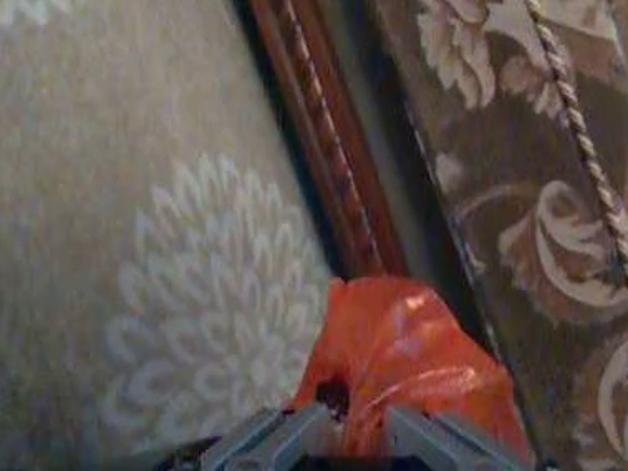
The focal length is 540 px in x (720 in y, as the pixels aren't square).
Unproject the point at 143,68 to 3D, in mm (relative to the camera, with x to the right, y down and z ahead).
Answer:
(-204, -150, 645)

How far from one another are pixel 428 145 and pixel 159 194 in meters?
0.310

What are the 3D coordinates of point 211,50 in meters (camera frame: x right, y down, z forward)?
(-0.143, -0.194, 0.753)

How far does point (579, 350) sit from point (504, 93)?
0.771 feet

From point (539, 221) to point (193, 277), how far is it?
15.53 inches

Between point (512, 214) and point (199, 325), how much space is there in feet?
1.205

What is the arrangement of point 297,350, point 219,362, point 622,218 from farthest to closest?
point 297,350 > point 219,362 > point 622,218

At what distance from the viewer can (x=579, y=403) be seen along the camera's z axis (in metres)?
0.617

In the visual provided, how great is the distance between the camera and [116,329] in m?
0.550

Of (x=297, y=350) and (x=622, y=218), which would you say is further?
(x=297, y=350)

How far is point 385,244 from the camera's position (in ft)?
2.471

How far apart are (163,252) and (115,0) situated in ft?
0.757

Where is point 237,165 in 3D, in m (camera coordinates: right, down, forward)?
(-0.105, -0.073, 0.747)

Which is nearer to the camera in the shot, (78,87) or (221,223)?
(78,87)

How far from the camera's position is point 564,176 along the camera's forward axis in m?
0.562

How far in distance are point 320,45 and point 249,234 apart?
21.1cm

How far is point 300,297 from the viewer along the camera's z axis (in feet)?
2.656

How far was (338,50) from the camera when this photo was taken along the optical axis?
70.4cm

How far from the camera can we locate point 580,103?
1.792ft

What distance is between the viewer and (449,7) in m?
0.546

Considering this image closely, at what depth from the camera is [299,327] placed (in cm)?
79.1

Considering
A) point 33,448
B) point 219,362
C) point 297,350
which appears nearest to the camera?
point 33,448

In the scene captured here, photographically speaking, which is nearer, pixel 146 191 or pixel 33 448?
pixel 33 448
